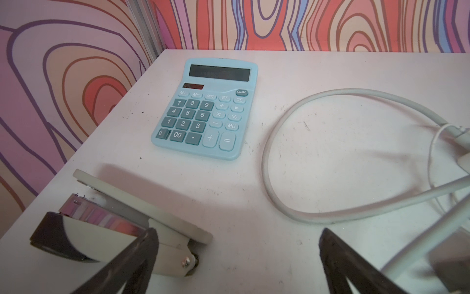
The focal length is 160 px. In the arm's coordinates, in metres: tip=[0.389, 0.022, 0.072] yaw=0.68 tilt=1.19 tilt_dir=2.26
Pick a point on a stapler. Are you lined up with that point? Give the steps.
Stapler: at (114, 228)
Spot straight below the gripper: (238, 257)
Gap right in the picture ≈ -0.100 m
Gap up in the picture ≈ 0.016 m
Picture right, in the arm's axes = (cos(yaw), sin(yaw)) = (cos(0.68), sin(0.68)) = (0.778, 0.629)
Picture up, in the arm's axes = (-sin(yaw), cos(yaw)) = (-0.629, 0.778)
Move = gap right × picture right + gap up × picture up = -0.100 × (0.778, 0.629) + 0.016 × (-0.629, 0.778) = (-0.088, -0.050) m
Goal = tip + move = (0.389, 0.022) + (-0.088, -0.050) = (0.301, -0.028) m
Length of the move = √((-0.088)² + (-0.050)²) = 0.101 m
Lined up (within 0.02 m)? 0.101 ≥ 0.02, so no
